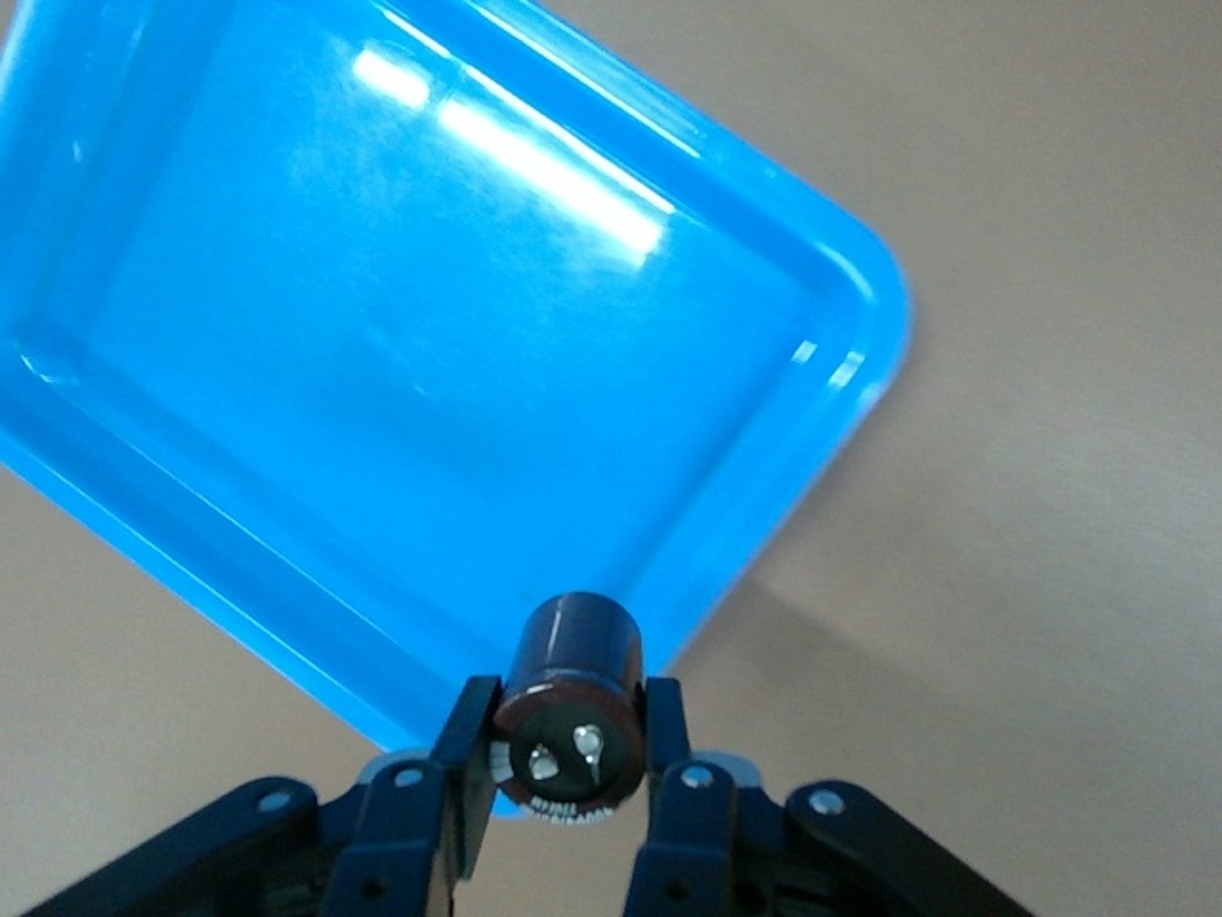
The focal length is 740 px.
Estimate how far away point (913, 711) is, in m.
0.285
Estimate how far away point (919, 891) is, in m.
0.091
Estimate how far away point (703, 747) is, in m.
0.304
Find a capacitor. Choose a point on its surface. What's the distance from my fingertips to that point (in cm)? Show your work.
Where the fingertips would meet: pixel (570, 746), depth ≈ 16.4 cm
Capacitor: pixel (566, 753), depth ≈ 14.0 cm
Forward = object depth − fingertip depth = 14.0 − 16.4 = -2.4 cm
Right of the fingertips ≈ 0.1 cm
Down from the fingertips ≈ -0.8 cm
Straight-line distance = √(forward² + right² + down²) = √((-2.4)² + 0.1² + (-0.8)²) = 2.5 cm
